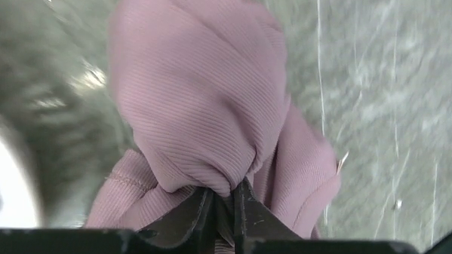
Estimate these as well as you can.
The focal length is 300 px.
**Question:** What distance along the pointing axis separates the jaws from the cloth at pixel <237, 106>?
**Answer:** 1.6 cm

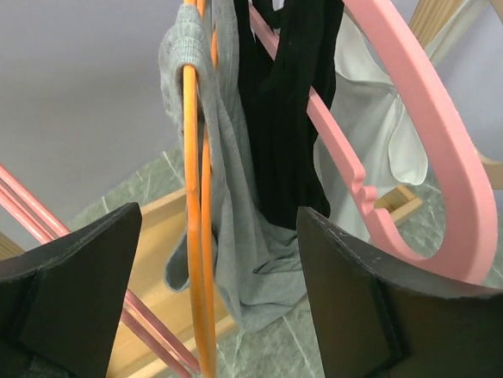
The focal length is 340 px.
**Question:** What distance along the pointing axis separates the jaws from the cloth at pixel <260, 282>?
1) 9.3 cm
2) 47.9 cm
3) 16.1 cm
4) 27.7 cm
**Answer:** 1)

